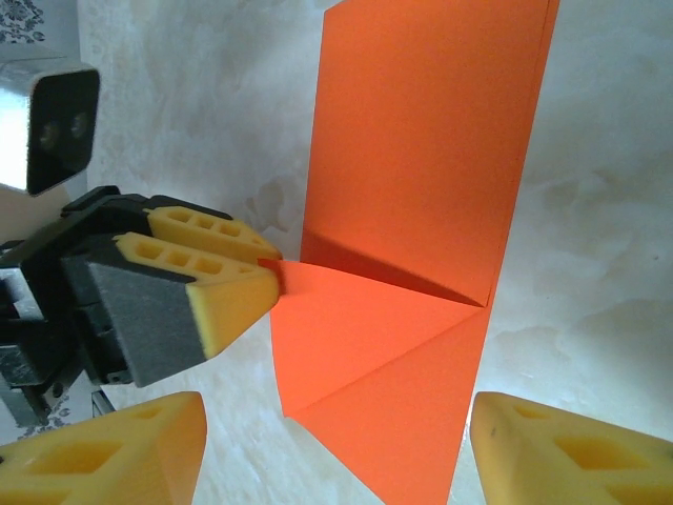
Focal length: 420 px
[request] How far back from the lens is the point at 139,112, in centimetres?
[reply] 39.1cm
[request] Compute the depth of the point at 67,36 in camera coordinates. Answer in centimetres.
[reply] 64.8cm
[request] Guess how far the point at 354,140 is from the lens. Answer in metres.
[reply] 0.168m
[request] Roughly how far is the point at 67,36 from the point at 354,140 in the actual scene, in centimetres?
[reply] 71.4cm
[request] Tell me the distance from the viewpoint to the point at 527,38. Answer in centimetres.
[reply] 11.5cm
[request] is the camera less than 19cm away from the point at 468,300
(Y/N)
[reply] Y
